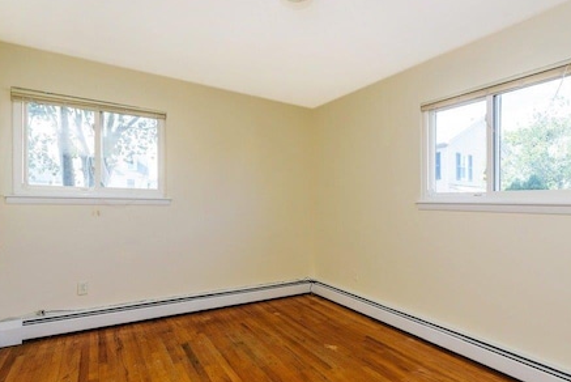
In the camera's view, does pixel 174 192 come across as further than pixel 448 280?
Yes

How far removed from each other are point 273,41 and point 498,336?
2684mm

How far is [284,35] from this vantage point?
2515 millimetres

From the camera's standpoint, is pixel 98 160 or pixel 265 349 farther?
pixel 98 160

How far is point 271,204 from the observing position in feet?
13.1

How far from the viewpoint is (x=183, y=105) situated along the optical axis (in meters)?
3.46

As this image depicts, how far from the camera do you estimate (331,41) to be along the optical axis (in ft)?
8.41

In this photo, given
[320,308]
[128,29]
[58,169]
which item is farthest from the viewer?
[320,308]

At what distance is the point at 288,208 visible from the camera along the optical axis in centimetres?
411

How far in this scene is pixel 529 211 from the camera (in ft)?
6.86

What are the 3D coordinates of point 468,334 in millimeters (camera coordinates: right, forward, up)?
(1362, 2375, -1067)

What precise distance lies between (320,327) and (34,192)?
2.69 meters

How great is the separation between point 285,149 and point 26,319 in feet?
9.76

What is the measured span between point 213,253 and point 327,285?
1.39 metres

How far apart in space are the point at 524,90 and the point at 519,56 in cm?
23

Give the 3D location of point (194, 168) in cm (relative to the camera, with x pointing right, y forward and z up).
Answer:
(-95, 350, 23)

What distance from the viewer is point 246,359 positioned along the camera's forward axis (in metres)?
2.36

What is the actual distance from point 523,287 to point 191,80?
3.34 meters

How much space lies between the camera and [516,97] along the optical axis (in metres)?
2.30

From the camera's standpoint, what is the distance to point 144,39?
103 inches

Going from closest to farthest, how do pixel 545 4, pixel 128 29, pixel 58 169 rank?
pixel 545 4, pixel 128 29, pixel 58 169

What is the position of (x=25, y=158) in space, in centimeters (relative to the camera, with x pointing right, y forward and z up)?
(-214, 280, 25)
